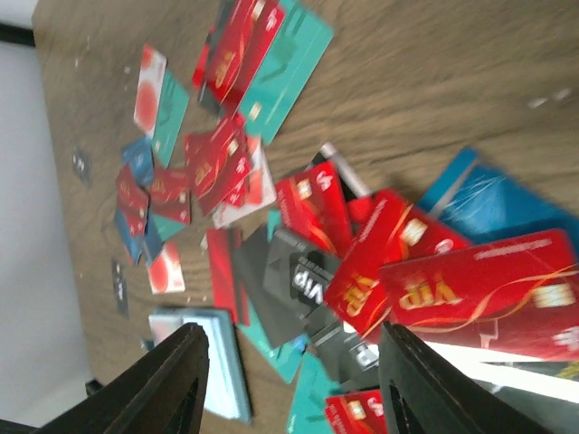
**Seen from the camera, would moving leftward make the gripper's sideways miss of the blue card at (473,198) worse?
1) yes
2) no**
1

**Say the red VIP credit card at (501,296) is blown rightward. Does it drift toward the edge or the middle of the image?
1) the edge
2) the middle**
1

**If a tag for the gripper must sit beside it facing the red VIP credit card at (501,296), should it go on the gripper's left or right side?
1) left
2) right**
2

